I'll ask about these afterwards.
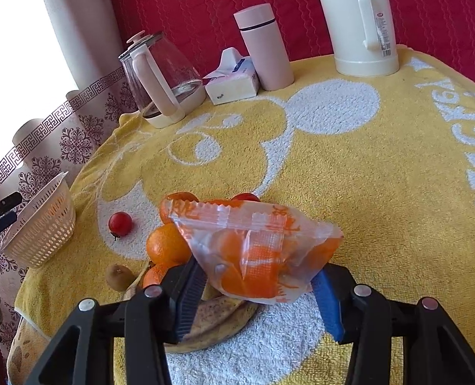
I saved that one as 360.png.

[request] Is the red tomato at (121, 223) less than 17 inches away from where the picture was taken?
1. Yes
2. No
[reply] 1
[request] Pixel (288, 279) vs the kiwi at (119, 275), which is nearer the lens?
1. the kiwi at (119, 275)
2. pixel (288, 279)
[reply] 2
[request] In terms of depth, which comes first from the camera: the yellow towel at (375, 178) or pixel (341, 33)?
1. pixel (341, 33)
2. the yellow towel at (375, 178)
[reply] 2
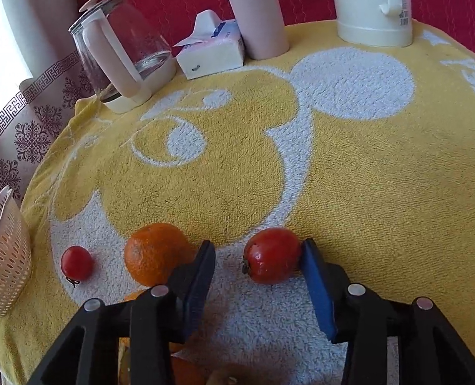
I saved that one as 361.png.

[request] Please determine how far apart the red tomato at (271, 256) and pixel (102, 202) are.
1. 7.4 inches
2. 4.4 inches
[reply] 1
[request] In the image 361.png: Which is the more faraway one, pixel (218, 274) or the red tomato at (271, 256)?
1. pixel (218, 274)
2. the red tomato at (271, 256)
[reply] 1
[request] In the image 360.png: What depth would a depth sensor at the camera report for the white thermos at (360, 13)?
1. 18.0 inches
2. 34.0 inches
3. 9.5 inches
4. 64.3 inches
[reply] 3
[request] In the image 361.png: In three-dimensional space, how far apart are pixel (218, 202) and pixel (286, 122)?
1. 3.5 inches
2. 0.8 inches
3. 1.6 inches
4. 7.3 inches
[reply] 1
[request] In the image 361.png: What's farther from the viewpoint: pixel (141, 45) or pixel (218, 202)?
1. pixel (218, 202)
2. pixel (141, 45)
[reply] 2
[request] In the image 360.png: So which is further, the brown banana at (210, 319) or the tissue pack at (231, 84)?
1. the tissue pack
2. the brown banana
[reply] 1
